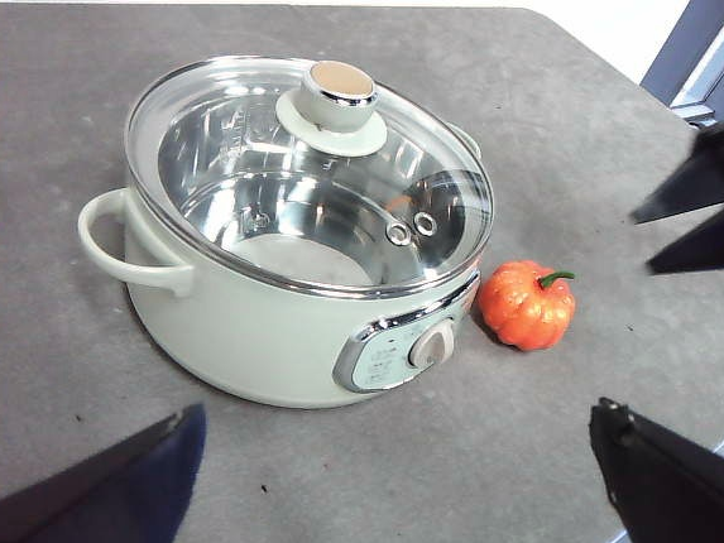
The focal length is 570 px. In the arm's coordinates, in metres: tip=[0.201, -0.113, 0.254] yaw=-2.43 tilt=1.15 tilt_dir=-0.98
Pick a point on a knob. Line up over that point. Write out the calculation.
Knob: at (432, 347)
Going straight down, the gripper lands: below the picture
Gap right in the picture: about 0.063 m
Gap up in the picture: about 0.161 m
Picture right, in the arm's axes = (cos(yaw), sin(yaw)) = (cos(-2.43), sin(-2.43)) = (-0.757, -0.653)
Picture up, in the arm's axes = (-sin(yaw), cos(yaw)) = (0.653, -0.757)
Move = gap right * picture right + gap up * picture up = 0.063 * (-0.757, -0.653) + 0.161 * (0.653, -0.757) = (0.057, -0.163) m
New position = tip + move = (0.201, -0.113) + (0.057, -0.163) = (0.258, -0.276) m
Distance to move = sqrt(0.057^2 + (-0.163)^2) = 0.173 m
Already lined up (within 0.02 m)? 0.173 >= 0.02, so no
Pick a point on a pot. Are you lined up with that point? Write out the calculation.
Pot: at (306, 215)
Going straight down, the gripper lands: below the picture
Gap right in the picture: about -0.029 m
Gap up in the picture: about 0.332 m
Picture right, in the arm's axes = (cos(yaw), sin(yaw)) = (cos(-2.43), sin(-2.43)) = (-0.757, -0.653)
Picture up, in the arm's axes = (-sin(yaw), cos(yaw)) = (0.653, -0.757)
Move = gap right * picture right + gap up * picture up = -0.029 * (-0.757, -0.653) + 0.332 * (0.653, -0.757) = (0.239, -0.232) m
New position = tip + move = (0.201, -0.113) + (0.239, -0.232) = (0.440, -0.345) m
Distance to move = sqrt(0.239^2 + (-0.232)^2) = 0.333 m
Lined up (within 0.02 m)? 0.333 >= 0.02, so no
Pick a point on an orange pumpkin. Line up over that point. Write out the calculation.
Orange pumpkin: at (524, 299)
Going straight down, the gripper lands: below the picture
Gap right in the picture: about 0.161 m
Gap up in the picture: about 0.264 m
Picture right, in the arm's axes = (cos(yaw), sin(yaw)) = (cos(-2.43), sin(-2.43)) = (-0.757, -0.653)
Picture up, in the arm's axes = (-sin(yaw), cos(yaw)) = (0.653, -0.757)
Move = gap right * picture right + gap up * picture up = 0.161 * (-0.757, -0.653) + 0.264 * (0.653, -0.757) = (0.051, -0.305) m
New position = tip + move = (0.201, -0.113) + (0.051, -0.305) = (0.252, -0.418) m
Distance to move = sqrt(0.051^2 + (-0.305)^2) = 0.309 m
Already lined up (within 0.02 m)? 0.309 >= 0.02, so no
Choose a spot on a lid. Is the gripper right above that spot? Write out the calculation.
Lid: at (343, 208)
Going straight down, the gripper lands: below the picture
Gap right in the picture: about 0.000 m
Gap up in the picture: about 0.331 m
Picture right, in the arm's axes = (cos(yaw), sin(yaw)) = (cos(-2.43), sin(-2.43)) = (-0.757, -0.653)
Picture up, in the arm's axes = (-sin(yaw), cos(yaw)) = (0.653, -0.757)
Move = gap right * picture right + gap up * picture up = 0.000 * (-0.757, -0.653) + 0.331 * (0.653, -0.757) = (0.216, -0.251) m
New position = tip + move = (0.201, -0.113) + (0.216, -0.251) = (0.417, -0.364) m
Distance to move = sqrt(0.216^2 + (-0.251)^2) = 0.331 m
Lined up (within 0.02 m)? 0.331 >= 0.02, so no
